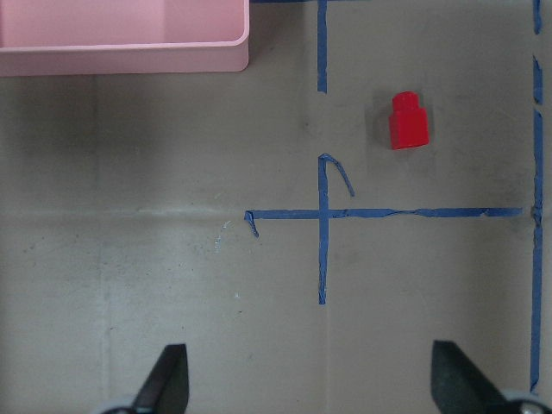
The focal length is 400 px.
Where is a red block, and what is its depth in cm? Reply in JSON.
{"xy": [409, 125], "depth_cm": 41.2}
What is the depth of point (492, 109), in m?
0.443
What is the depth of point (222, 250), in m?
0.453
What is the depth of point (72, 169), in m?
0.452
